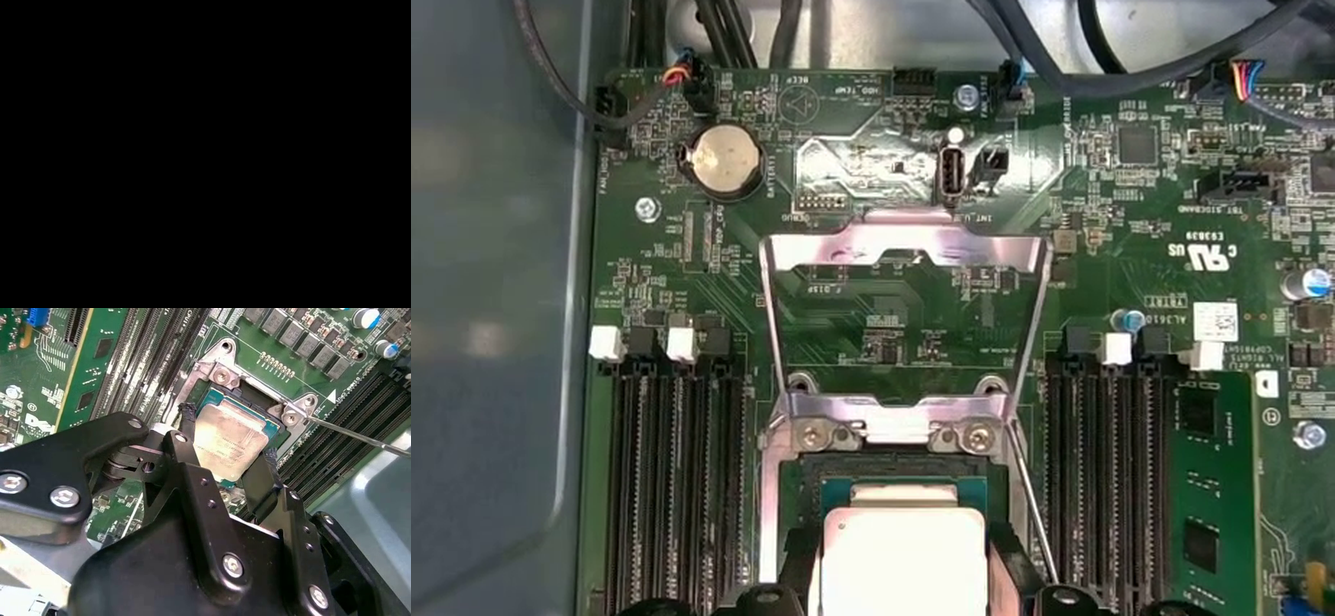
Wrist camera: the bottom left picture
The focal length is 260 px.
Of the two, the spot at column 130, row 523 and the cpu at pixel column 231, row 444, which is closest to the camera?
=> the cpu at pixel column 231, row 444
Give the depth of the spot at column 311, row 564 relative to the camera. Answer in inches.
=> approximately 3.0 in
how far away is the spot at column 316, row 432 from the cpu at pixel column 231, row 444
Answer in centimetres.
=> approximately 5.5 cm
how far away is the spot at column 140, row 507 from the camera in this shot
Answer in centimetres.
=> approximately 19.6 cm
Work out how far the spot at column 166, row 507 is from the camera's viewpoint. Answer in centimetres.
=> approximately 9.1 cm
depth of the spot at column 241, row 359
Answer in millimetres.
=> approximately 132 mm
